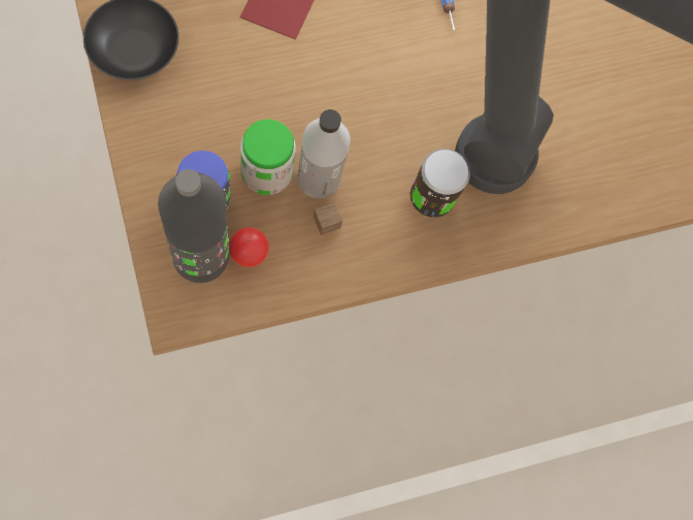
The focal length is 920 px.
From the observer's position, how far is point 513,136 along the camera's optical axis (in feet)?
4.461

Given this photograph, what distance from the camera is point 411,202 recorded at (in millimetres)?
1467

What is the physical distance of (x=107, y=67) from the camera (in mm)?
1472

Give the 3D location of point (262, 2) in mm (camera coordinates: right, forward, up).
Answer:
(-142, 1549, 436)

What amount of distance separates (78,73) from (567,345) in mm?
1444

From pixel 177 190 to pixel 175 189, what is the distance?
0.013m

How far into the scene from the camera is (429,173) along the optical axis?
1371 millimetres

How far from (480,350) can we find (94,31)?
4.087 ft

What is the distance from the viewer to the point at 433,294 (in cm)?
231.4

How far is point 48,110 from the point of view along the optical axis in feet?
7.718

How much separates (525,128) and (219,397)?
1135 mm

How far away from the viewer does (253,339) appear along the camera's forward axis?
7.326ft

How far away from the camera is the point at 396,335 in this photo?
2.273m

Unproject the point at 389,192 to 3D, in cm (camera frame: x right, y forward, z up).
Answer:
(6.9, 147.5, 10.9)

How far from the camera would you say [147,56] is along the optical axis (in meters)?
1.497

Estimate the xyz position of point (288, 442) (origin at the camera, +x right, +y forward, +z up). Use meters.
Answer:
(-0.138, 2.170, -0.432)

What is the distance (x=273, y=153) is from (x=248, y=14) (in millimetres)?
324

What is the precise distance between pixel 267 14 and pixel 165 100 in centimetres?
23.1
